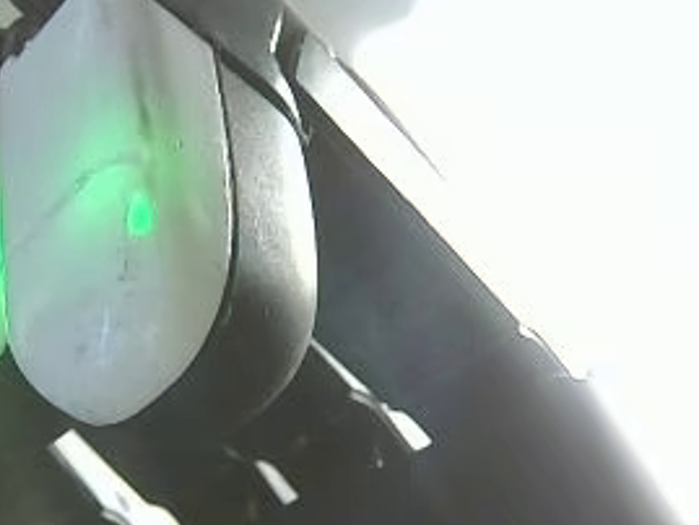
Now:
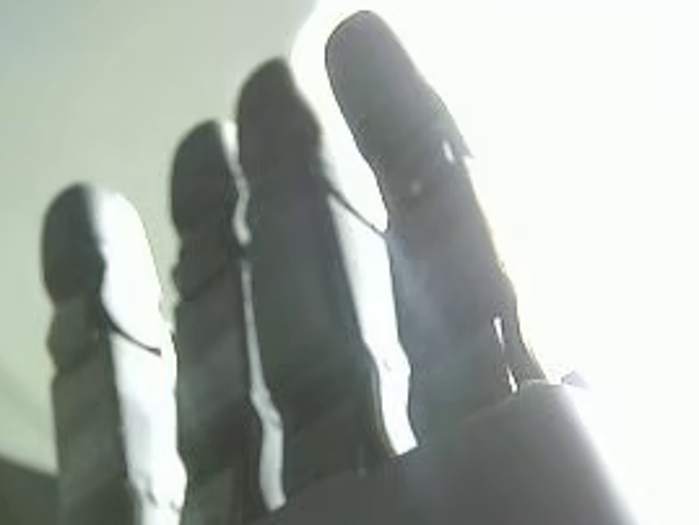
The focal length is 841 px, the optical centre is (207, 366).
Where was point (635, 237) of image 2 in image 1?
out of view
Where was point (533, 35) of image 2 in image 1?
out of view
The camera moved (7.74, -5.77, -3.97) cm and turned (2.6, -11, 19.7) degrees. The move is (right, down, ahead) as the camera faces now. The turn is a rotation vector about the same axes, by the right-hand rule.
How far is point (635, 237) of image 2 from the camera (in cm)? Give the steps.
In image 1: out of view, so can't triangulate
Depth: about 37.8 cm
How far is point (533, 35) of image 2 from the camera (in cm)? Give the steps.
In image 1: out of view, so can't triangulate
Depth: about 33.3 cm
